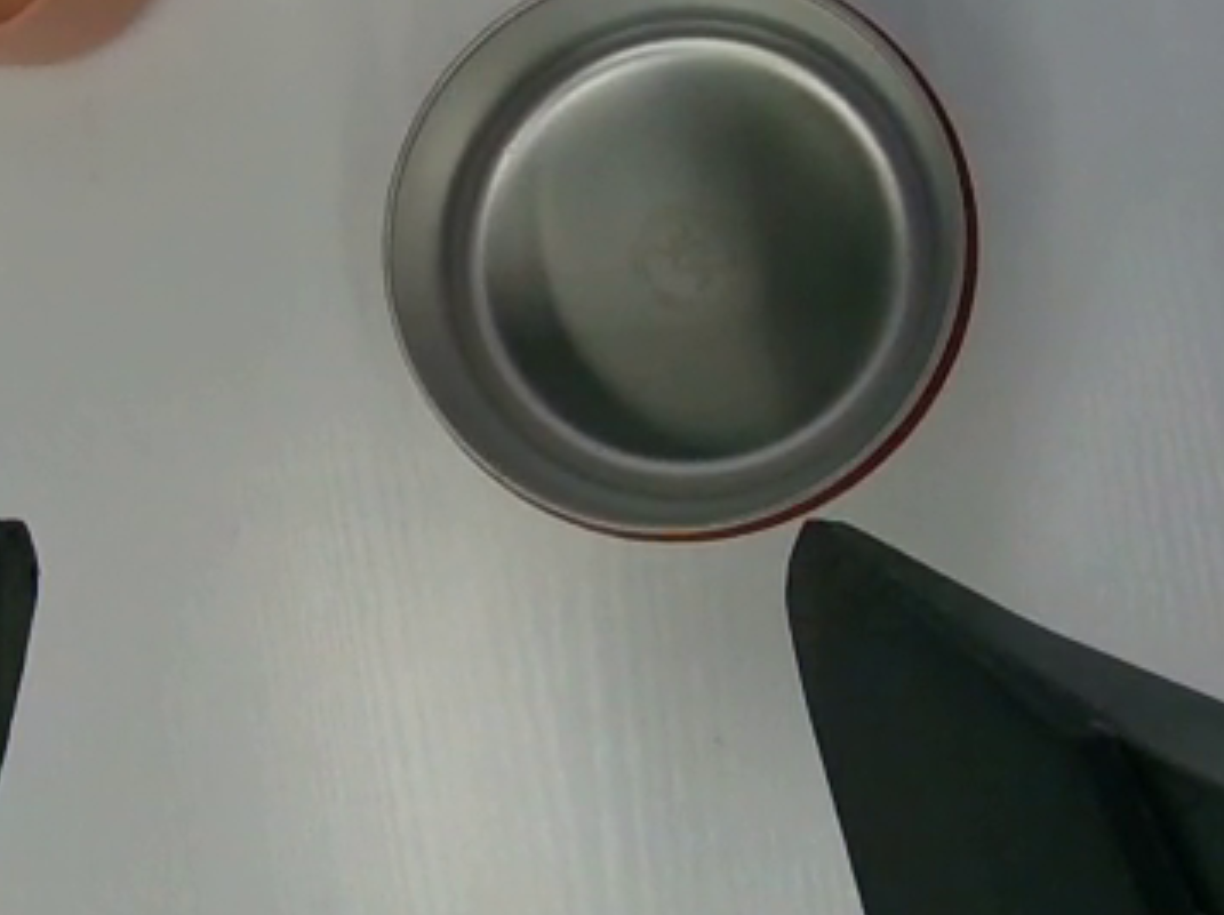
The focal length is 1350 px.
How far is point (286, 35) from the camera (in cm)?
33.2
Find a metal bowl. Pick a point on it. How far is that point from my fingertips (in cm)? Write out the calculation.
Where the fingertips would meet: at (405, 556), depth: about 14.9 cm
Metal bowl: at (687, 227), depth: about 29.9 cm
Ahead = object depth - fingertip depth = 29.9 - 14.9 = 15.0 cm
Right of the fingertips: about 6.1 cm
Down from the fingertips: about -5.4 cm
Straight-line distance = sqrt(ahead^2 + right^2 + down^2) = sqrt(15.0^2 + 6.1^2 + (-5.4)^2) = 17.1 cm
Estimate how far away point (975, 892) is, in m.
0.102
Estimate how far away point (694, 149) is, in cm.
29.7
